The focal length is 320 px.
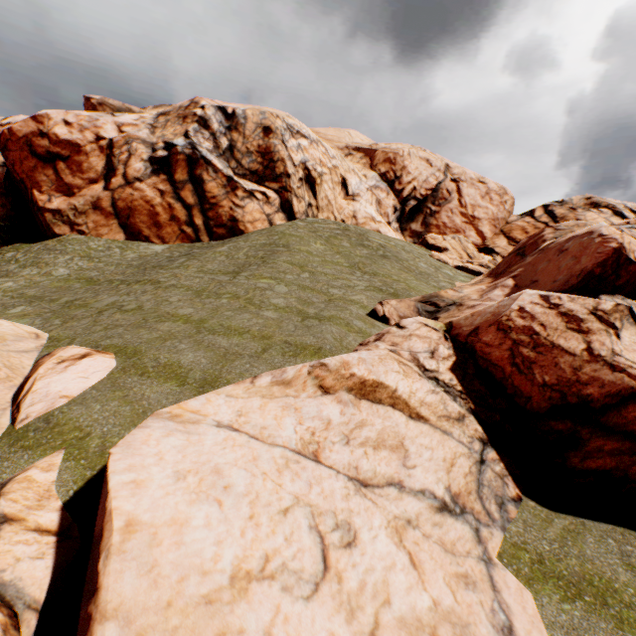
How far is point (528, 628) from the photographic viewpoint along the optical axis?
5.10 m

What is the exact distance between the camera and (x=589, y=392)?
7.68 m

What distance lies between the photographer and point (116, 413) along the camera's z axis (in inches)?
306

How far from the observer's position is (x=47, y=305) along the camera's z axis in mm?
16469

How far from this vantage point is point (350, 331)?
13.2m

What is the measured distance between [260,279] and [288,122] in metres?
24.5

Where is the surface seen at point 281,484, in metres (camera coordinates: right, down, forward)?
(-0.65, 3.00, 5.73)

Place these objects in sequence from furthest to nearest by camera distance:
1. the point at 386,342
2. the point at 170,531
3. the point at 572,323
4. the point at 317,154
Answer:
1. the point at 317,154
2. the point at 386,342
3. the point at 572,323
4. the point at 170,531

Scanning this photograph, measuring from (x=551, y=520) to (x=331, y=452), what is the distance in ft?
16.8

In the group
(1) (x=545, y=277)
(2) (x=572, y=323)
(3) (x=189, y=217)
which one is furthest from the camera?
(3) (x=189, y=217)

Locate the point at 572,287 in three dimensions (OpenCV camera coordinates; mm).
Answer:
(8291, -986, 10344)

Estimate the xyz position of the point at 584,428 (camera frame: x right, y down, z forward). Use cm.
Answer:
(651, 270, 775)

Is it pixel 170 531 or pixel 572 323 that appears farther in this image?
pixel 572 323

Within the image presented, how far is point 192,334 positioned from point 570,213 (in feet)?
199

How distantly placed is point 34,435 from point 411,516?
820 cm

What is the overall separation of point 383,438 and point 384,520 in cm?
182

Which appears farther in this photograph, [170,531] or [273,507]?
[273,507]

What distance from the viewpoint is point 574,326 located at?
855cm

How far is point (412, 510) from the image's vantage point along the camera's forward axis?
6.45 metres

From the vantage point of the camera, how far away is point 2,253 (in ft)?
84.5

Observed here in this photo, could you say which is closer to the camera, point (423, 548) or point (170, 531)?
point (170, 531)

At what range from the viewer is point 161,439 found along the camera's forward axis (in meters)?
5.88

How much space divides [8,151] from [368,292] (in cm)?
3433
